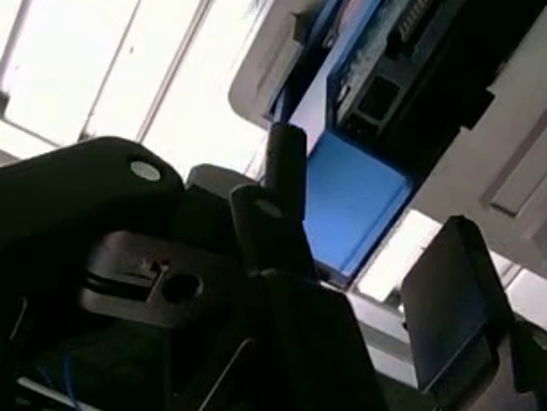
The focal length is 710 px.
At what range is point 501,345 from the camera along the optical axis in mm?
115

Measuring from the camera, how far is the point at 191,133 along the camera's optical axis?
0.312 metres

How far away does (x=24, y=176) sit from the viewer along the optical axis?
98 millimetres

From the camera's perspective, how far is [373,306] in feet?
1.131

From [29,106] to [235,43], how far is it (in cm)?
9.3

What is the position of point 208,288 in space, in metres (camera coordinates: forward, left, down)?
(0.104, 0.009, 0.012)

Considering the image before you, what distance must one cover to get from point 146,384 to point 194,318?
136.5 centimetres

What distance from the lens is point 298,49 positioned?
269 mm

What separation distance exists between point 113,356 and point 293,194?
133.3 cm

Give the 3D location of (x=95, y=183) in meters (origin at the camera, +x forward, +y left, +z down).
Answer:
(0.102, 0.025, -0.003)

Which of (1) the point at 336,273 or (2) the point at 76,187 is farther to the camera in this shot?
(1) the point at 336,273

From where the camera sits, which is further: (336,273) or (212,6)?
(212,6)

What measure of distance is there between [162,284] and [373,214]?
0.059 m

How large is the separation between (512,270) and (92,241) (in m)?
0.272

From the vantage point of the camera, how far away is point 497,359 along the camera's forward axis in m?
0.114

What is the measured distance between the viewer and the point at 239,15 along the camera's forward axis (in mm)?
289

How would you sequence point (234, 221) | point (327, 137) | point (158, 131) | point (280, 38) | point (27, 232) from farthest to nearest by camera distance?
1. point (158, 131)
2. point (280, 38)
3. point (327, 137)
4. point (234, 221)
5. point (27, 232)

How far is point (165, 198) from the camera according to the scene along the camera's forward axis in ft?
0.354

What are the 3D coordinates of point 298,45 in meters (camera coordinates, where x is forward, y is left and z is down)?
(0.270, -0.010, -0.059)

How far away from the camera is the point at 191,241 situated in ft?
0.361

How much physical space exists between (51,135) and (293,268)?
0.238 meters

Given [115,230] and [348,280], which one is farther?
[348,280]

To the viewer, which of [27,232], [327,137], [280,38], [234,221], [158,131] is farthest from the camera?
[158,131]
